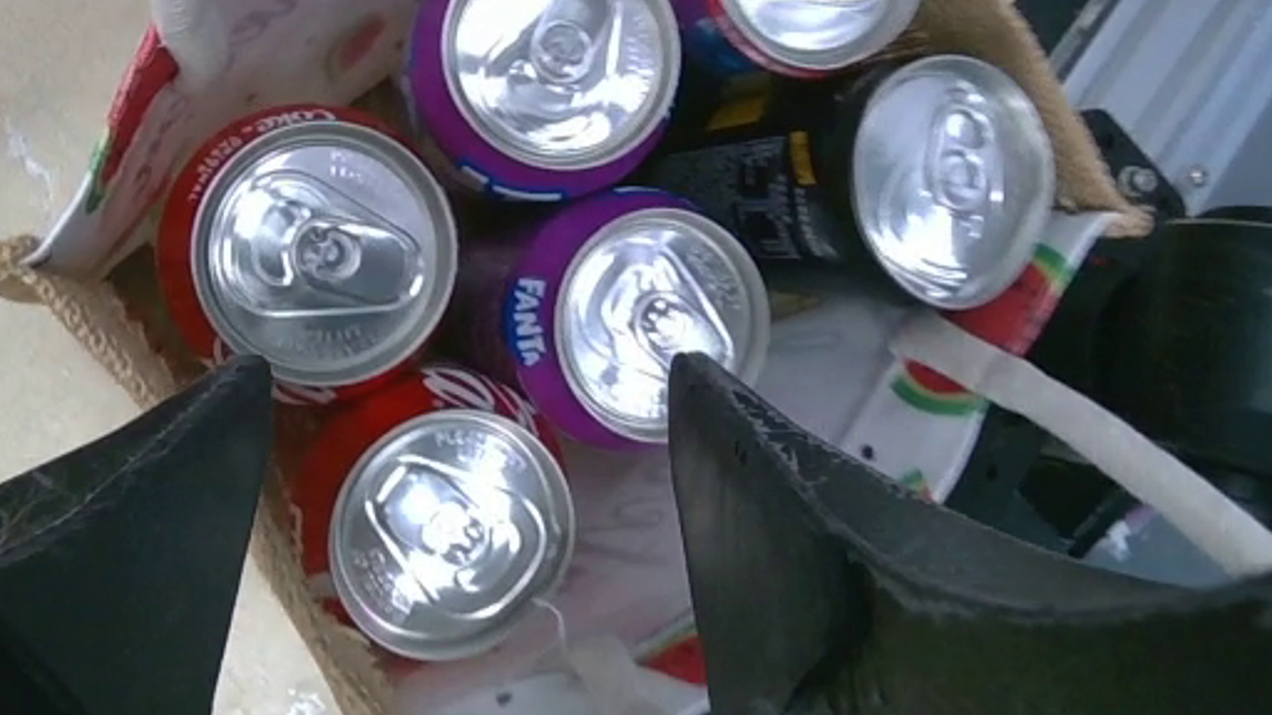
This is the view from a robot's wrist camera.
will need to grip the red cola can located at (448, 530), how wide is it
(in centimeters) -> 5.7
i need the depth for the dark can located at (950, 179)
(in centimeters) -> 20.8
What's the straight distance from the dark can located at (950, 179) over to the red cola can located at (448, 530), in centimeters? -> 13.1
